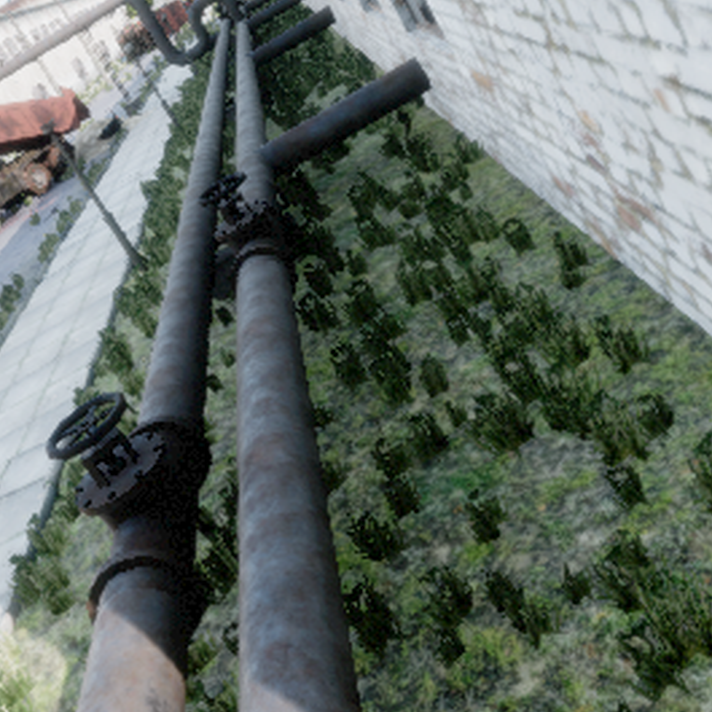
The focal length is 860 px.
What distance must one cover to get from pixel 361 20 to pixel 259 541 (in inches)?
610

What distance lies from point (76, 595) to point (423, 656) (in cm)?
386

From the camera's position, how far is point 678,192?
5.54 m

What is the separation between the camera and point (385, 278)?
10.4 metres

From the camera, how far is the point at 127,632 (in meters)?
5.14

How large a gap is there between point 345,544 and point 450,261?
4.05 m

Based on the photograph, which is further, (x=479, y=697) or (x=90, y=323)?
(x=90, y=323)

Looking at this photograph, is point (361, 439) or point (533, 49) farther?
point (361, 439)

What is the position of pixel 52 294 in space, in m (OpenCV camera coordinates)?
(-6.71, -1.40, 18.22)

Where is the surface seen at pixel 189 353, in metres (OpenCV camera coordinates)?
(-1.65, -0.07, 8.33)

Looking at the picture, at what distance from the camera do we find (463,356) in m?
8.27

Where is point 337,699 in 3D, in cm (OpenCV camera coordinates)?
(-13, 149, 425)

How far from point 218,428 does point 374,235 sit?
3339mm

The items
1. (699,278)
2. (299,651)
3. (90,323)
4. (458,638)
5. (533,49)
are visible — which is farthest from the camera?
(90,323)

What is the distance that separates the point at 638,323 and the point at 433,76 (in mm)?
6614

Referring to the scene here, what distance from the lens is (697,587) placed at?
5.02m

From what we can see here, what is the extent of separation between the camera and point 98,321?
14.9m

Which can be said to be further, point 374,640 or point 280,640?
point 374,640

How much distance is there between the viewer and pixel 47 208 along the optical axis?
2924cm

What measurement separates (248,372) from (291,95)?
16.7 metres

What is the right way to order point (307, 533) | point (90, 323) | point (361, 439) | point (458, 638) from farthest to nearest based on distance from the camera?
point (90, 323), point (361, 439), point (458, 638), point (307, 533)

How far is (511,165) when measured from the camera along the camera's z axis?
1072 centimetres

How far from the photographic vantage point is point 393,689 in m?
5.73
